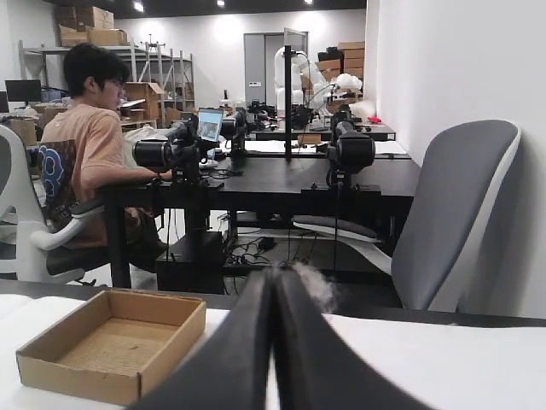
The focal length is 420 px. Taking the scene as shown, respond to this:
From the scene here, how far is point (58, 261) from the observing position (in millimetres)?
1595

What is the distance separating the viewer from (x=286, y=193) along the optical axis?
4.502 ft

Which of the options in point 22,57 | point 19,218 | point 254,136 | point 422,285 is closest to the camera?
point 422,285

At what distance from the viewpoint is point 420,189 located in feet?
3.654

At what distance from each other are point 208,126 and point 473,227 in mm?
1312

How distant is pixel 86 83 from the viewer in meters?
1.659

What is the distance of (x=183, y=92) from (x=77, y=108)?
4923 mm

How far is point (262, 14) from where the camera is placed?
246.85 inches

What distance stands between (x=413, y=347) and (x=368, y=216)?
2.740 feet

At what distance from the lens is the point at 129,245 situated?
5.779 feet

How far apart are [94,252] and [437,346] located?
4.950 feet

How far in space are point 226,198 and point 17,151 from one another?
0.715 m

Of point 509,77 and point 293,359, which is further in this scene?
point 509,77

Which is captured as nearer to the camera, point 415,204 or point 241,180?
point 415,204

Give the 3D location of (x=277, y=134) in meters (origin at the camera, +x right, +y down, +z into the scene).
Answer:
(0.026, -0.345, 2.808)

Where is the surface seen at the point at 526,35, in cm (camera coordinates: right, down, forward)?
(44.4, -26.4, 74.3)

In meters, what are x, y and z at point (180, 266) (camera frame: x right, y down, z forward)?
(-0.388, 0.336, 1.750)

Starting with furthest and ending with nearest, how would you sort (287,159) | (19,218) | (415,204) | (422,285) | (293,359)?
(287,159) → (19,218) → (415,204) → (422,285) → (293,359)

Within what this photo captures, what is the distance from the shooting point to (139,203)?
1.487 m

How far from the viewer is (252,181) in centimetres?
156.1

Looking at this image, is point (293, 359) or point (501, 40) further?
point (501, 40)

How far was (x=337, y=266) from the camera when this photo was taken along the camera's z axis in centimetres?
235.5

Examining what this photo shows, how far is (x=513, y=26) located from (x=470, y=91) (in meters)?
0.284
